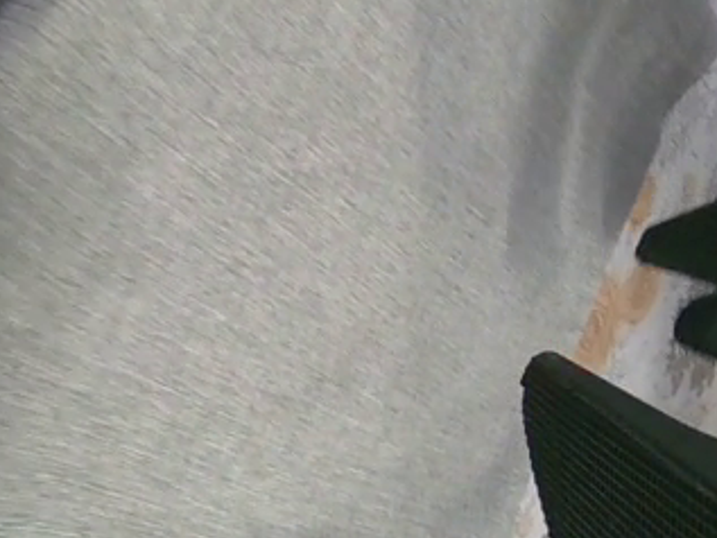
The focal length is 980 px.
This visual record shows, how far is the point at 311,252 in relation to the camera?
0.810 feet

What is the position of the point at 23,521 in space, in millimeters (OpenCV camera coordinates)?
(-69, 52, 195)

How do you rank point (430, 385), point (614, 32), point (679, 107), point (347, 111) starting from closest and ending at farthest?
point (347, 111) → point (430, 385) → point (614, 32) → point (679, 107)

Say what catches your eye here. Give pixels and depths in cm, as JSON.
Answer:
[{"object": "napkin", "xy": [290, 141], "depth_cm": 23.3}]

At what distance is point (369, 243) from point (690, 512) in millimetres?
175

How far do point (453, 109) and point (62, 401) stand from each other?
0.143m

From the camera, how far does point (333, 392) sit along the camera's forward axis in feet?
0.870

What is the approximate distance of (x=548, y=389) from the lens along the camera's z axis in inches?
5.45

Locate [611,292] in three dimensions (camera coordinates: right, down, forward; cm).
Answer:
(9.6, 0.9, 38.8)

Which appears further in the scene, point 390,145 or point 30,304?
point 390,145

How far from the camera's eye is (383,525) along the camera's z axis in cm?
29.7

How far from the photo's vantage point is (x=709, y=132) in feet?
1.410

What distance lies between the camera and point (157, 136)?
201 millimetres

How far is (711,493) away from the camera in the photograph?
0.301 ft

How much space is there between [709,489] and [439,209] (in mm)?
197

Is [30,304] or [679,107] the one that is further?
[679,107]

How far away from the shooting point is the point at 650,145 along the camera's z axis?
1.268ft

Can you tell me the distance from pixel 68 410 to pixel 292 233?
0.234 ft
